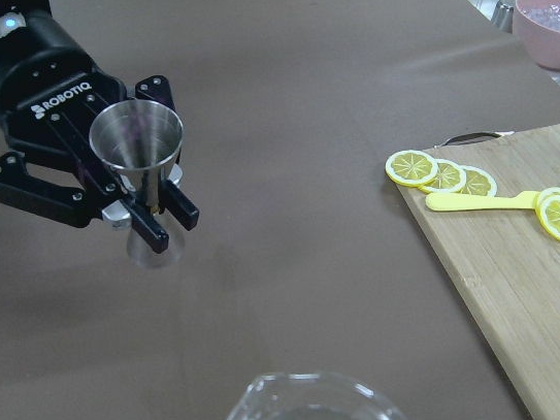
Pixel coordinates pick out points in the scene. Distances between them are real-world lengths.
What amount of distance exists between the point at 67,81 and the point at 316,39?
56.8cm

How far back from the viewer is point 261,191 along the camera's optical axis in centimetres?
55.9

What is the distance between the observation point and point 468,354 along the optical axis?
426mm

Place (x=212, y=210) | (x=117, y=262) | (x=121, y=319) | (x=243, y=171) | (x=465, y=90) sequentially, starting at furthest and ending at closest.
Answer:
(x=465, y=90), (x=243, y=171), (x=212, y=210), (x=117, y=262), (x=121, y=319)

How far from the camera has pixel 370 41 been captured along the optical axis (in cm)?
78.4

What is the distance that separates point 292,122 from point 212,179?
146 mm

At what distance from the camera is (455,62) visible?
74.4 cm

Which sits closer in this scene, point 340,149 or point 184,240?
point 184,240

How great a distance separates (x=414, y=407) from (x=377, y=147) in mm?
326

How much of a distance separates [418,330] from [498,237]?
5.37 inches

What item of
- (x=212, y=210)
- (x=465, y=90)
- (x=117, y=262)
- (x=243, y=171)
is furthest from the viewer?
(x=465, y=90)

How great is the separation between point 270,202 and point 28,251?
0.869 feet

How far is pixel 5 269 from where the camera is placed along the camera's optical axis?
48.1 cm

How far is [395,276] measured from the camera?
18.93 inches

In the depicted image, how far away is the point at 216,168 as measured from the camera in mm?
584

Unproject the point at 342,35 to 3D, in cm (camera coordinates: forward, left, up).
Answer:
(79.7, -10.4, 28.7)

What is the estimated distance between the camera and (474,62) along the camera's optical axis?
744 millimetres

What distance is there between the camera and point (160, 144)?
10.10 inches

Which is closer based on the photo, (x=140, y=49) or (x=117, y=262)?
(x=117, y=262)

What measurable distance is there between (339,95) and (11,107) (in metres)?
0.48

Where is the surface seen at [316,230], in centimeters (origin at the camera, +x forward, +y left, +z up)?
(52.0, -3.9, -2.3)

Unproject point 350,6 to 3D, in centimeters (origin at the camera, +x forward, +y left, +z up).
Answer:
(86.4, -12.5, 36.3)

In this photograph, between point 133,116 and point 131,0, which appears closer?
point 133,116
